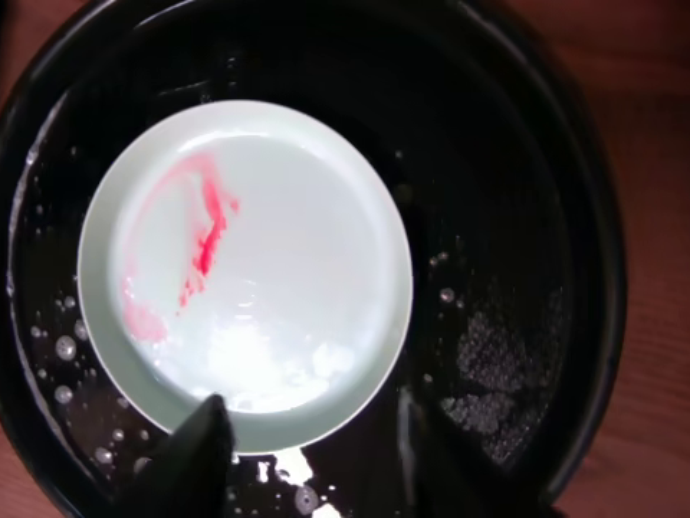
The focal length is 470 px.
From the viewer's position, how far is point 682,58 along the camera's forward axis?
8.84 inches

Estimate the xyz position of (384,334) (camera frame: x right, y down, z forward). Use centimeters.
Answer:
(1.9, 3.8, 23.9)

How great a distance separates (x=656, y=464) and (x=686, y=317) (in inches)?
2.81

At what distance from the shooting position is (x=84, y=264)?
253 mm

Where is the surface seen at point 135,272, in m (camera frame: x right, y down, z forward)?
(-0.123, 0.008, 0.264)

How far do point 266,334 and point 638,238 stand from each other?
0.617 feet

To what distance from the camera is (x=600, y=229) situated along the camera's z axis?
0.22m

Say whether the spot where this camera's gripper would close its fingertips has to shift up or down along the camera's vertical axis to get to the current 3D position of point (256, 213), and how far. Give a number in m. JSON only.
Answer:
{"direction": "up", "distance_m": 0.059}

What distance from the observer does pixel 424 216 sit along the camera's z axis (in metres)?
0.24

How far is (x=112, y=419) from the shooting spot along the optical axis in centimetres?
27.2

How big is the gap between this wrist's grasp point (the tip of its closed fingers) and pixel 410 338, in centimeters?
15.3

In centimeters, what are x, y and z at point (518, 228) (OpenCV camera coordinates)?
(8.2, -1.5, 23.1)

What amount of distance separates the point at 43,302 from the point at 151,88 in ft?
0.49

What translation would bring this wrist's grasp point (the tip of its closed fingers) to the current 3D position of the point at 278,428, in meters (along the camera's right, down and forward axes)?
(-0.027, 0.056, 0.152)

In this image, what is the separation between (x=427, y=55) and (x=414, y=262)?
102 mm

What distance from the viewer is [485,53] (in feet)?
0.73

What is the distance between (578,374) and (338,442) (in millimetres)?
122

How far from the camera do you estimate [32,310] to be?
10.91 inches

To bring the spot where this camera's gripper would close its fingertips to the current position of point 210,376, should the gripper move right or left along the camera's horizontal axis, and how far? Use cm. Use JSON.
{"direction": "left", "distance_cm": 6.7}

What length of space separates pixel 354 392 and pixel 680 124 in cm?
19.8

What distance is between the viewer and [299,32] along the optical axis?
0.791ft

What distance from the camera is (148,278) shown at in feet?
0.86
